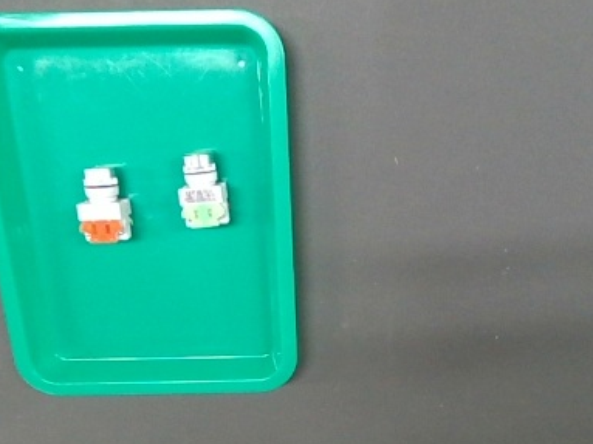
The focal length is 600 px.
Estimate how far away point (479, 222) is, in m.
0.548
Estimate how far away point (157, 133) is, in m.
0.520
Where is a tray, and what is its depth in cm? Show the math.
Pixel: (175, 310)
Edges: (119, 12), (132, 391)
Size in pixels = sqrt((132 - 119)**2 + (391 - 12)**2) = 379 px
True size ~ 33.0 cm
Distance = focal length * true size / size in pixels = 600 * 33.0 / 379 = 52.2 cm
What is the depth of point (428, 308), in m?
0.574
